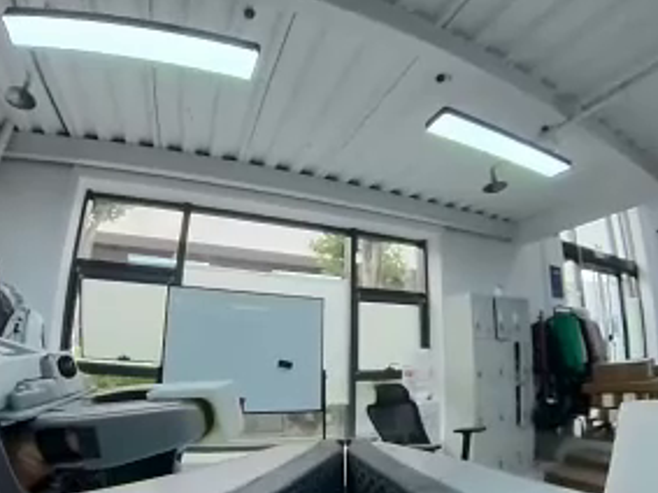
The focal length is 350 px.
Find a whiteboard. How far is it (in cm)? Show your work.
Position in the image: (259, 340)
Endpoints: (166, 345), (321, 359)
Size in pixels = √((321 − 166)² + (359 − 345)²) = 156 px
Real size ≈ 114.9 cm
Depth = focal length × real size ÷ size in pixels = 350 × 114.9 ÷ 156 = 257.8 cm
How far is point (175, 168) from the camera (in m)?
2.781
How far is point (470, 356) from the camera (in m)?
3.103
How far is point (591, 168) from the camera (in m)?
2.754
